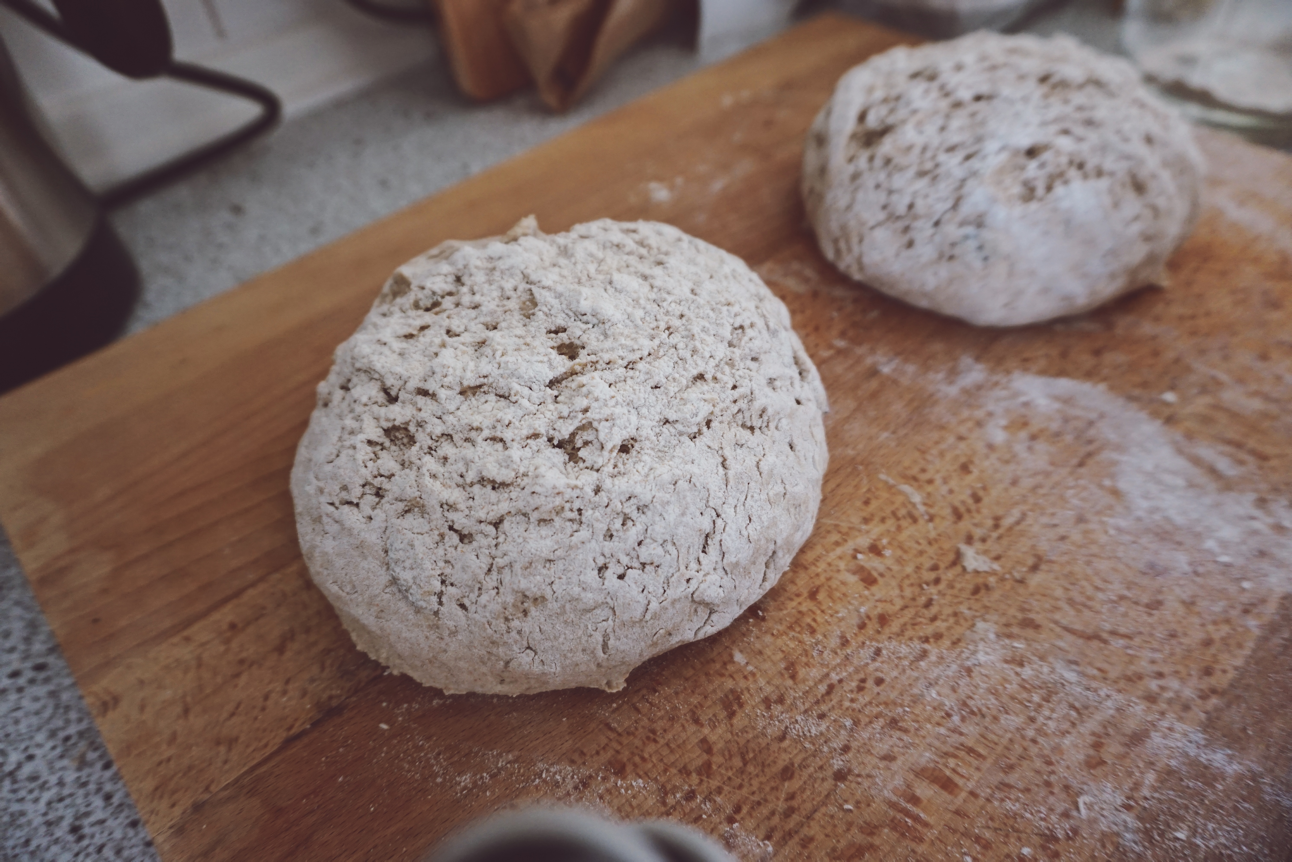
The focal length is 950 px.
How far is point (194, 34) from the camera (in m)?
0.55
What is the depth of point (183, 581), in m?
0.35
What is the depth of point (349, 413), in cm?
33.4
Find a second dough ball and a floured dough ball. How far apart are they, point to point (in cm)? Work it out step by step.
Second dough ball: at (1000, 176), depth ≈ 39.6 cm
Floured dough ball: at (559, 455), depth ≈ 30.9 cm
Offset across the image ≈ 21.1 cm
Depth offset = 39.6 - 30.9 = 8.7 cm
Total distance = √(offset across the image² + depth offset²) = √(21.1² + 8.7²) = 22.8 cm
